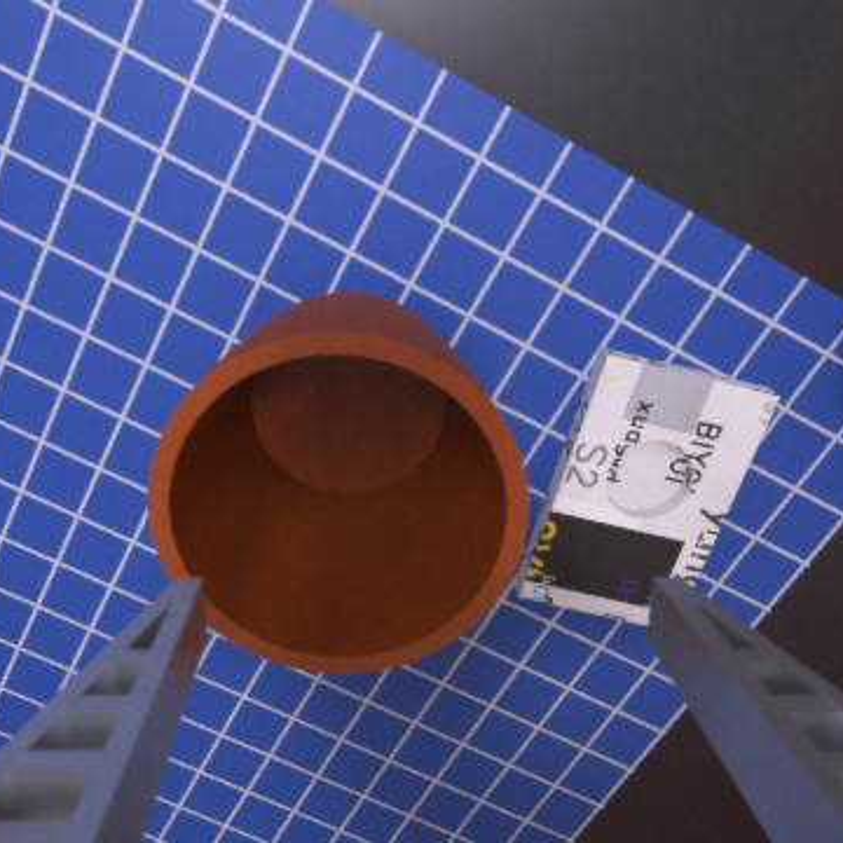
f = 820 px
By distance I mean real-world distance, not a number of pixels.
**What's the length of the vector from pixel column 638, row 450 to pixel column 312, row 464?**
0.09m

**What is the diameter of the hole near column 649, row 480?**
0.02m

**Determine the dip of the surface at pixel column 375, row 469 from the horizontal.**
0°

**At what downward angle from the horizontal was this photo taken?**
69°

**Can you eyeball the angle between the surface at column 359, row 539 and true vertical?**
7°

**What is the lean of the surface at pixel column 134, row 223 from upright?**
90°

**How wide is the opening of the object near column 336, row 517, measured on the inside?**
0.06m

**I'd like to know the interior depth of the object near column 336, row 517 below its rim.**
0.06m

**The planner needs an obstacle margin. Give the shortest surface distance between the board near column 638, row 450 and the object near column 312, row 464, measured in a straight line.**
0.03m

